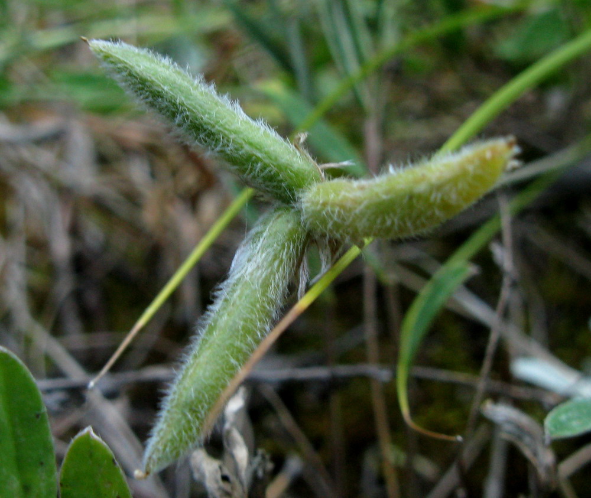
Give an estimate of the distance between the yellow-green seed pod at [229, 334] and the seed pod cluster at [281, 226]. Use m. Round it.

0.01 m

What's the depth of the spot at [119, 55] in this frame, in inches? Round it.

3 in

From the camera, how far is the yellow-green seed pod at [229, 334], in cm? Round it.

7 cm

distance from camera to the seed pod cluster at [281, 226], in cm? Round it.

7 cm

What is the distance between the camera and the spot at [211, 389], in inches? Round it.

3 in

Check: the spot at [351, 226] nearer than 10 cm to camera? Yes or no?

Yes

